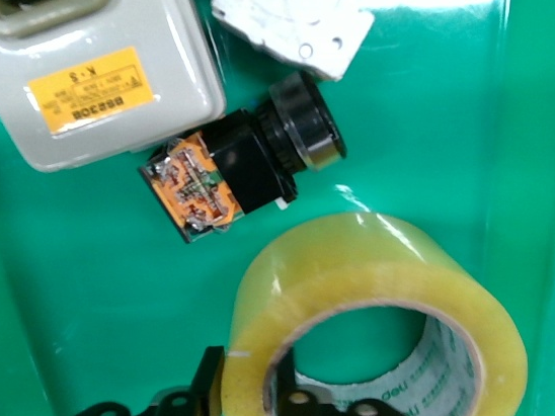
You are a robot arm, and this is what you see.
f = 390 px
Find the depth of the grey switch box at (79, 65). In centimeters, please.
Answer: about 10.0 cm
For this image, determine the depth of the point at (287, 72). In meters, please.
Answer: about 0.148 m
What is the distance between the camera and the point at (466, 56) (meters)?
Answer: about 0.151 m
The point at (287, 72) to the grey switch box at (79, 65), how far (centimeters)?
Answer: about 7.4 cm
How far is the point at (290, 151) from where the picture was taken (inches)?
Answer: about 5.1 in
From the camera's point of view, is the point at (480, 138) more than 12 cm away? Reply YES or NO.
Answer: YES
